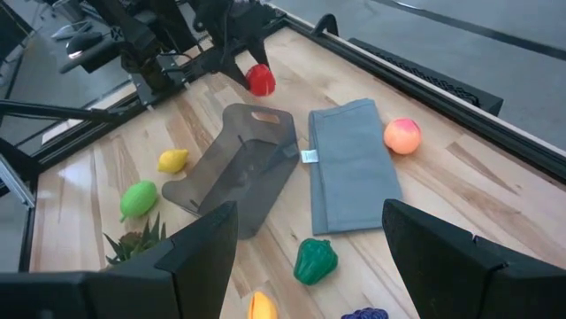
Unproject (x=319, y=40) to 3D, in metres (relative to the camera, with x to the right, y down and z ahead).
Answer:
(0.083, -0.278, 0.663)

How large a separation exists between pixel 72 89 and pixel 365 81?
11.035 ft

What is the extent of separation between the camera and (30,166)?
661 millimetres

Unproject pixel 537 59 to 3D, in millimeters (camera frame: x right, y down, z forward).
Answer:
(1396, -554, 1568)

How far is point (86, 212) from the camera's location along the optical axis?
0.55 meters

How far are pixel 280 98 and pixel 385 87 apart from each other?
8.04 inches

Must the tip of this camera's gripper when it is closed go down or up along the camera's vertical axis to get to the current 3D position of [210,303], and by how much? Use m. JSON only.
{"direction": "down", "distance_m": 0.020}

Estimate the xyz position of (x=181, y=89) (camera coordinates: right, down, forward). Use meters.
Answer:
(-0.260, -0.181, 0.728)

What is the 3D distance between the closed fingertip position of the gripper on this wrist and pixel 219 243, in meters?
0.04

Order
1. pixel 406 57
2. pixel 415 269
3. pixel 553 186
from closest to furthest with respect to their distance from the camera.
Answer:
pixel 415 269 < pixel 553 186 < pixel 406 57

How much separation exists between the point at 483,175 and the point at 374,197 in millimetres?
144

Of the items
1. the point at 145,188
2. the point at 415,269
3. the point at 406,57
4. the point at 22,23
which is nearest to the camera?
the point at 415,269

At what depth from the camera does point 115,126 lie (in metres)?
0.70

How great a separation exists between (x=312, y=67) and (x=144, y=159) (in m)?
0.41

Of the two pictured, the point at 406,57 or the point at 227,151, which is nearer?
the point at 227,151

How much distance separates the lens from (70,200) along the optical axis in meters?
0.59

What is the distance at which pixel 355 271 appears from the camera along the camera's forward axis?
35.0 cm

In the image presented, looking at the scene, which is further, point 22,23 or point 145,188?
point 22,23

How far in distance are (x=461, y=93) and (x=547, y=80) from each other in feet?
3.66

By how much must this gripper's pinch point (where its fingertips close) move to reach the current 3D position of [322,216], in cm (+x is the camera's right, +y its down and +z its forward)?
(4.3, 5.9, 29.1)

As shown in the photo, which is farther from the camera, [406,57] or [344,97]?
[406,57]

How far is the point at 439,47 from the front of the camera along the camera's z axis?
6.083ft

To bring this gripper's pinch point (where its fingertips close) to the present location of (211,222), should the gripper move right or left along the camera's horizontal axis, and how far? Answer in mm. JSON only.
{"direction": "left", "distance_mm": 32}

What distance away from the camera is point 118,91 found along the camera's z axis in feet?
2.72

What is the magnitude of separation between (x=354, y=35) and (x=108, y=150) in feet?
6.70

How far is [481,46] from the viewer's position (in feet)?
5.74

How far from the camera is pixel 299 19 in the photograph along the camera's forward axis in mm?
744
